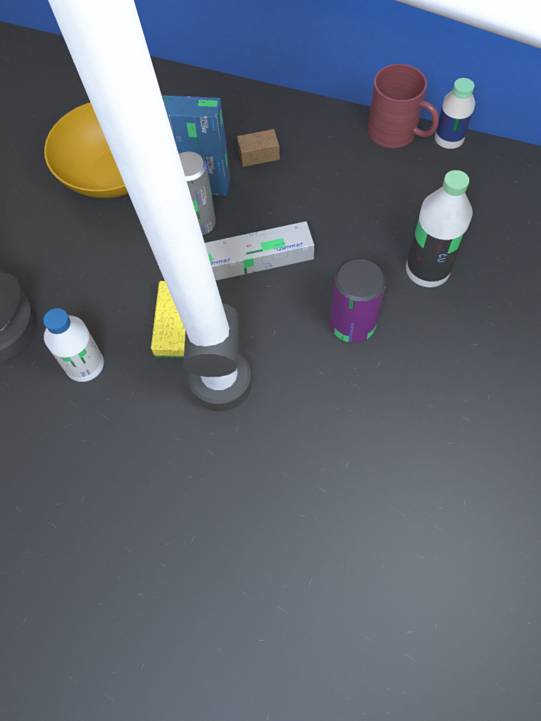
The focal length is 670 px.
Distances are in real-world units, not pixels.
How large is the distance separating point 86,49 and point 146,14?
104.9 centimetres

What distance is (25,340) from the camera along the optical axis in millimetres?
961

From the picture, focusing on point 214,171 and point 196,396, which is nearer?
point 196,396

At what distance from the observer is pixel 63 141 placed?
3.577 feet

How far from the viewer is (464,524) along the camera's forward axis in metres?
0.843

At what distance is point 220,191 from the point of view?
107.4cm

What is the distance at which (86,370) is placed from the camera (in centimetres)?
92.0

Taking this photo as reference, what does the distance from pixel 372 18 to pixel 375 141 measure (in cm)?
23.9

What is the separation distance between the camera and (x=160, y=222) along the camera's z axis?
573 millimetres

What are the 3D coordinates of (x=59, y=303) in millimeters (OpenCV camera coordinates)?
(-314, -84, 1002)

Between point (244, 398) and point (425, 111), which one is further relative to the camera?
point (425, 111)

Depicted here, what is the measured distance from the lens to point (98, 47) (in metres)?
0.417

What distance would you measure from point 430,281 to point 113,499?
53.8 centimetres

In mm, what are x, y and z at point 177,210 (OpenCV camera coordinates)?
(-79, -127, 568)

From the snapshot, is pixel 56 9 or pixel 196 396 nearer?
pixel 56 9

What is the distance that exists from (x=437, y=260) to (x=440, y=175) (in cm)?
22.5

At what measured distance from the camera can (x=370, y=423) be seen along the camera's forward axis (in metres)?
0.905

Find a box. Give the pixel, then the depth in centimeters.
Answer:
(260, 251), 98.8 centimeters
